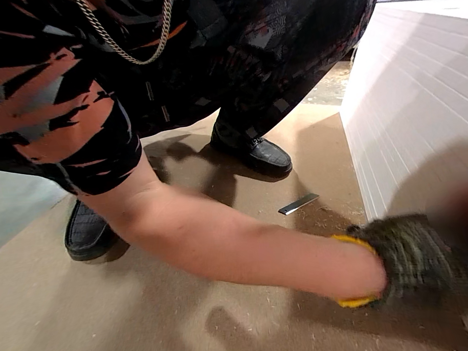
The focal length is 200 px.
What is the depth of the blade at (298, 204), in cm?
43.2
